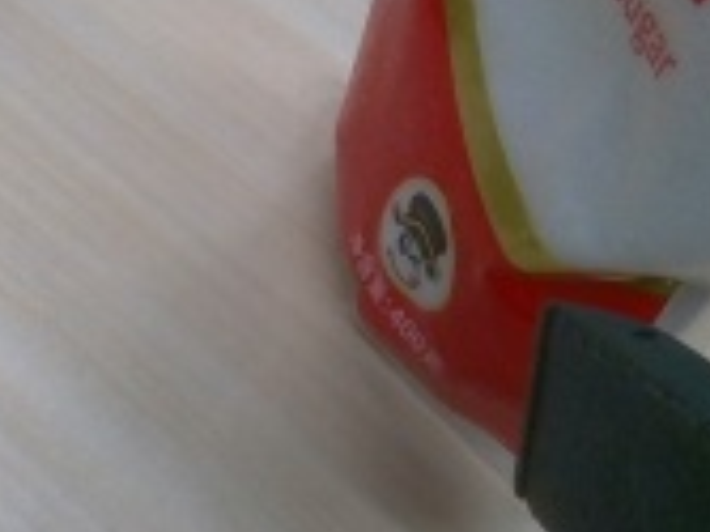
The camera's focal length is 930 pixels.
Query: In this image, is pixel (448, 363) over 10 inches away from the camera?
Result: No.
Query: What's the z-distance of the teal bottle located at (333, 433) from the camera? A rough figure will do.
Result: No teal bottle in this image.
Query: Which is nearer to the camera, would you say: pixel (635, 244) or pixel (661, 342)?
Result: Pixel (661, 342).
